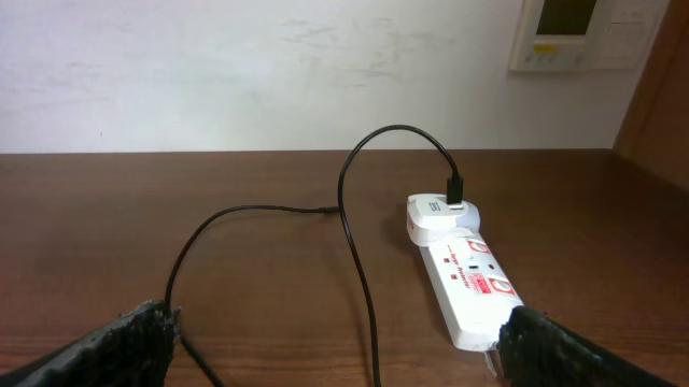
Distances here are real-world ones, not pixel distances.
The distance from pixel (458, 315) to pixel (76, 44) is 63 cm.
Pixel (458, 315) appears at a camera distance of 28 cm.
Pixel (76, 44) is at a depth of 52 cm.
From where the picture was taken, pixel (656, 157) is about 57 cm away.
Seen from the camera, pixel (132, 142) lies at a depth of 59 cm.
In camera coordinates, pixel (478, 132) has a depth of 63 cm.
